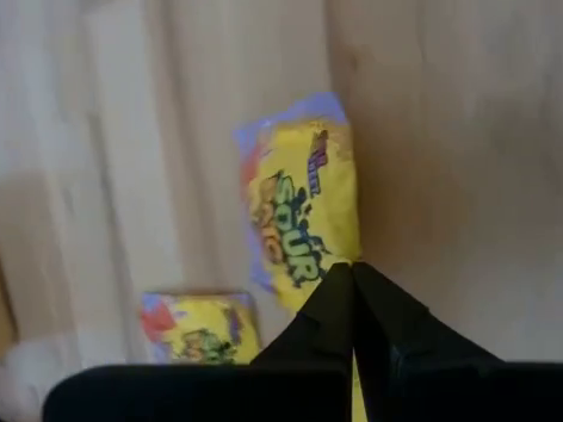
I need to know: is the yellow flat wrapped candy packet located at (297, 211) over 0.081 meters from the camera? Return JSON.
=> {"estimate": true}
Depth of the surface at (338, 165) from the viewer (m)? Return JSON.
=> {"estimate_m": 0.115}
Give the depth of the surface at (557, 217) relative to the camera. (in m) Return JSON.
=> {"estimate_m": 0.112}
the camera and the surface at (84, 187) less than 0.1 meters apart? Return JSON.
=> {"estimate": false}
Is the surface at (340, 19) in front of the surface at (237, 187), as seen from the camera? Return JSON.
=> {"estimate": true}
Give me the depth of the surface at (381, 168). (in m) Return JSON.
=> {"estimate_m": 0.139}
From where this photo was taken, how far away is the surface at (388, 155) (m)? Return JSON.
=> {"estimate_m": 0.136}
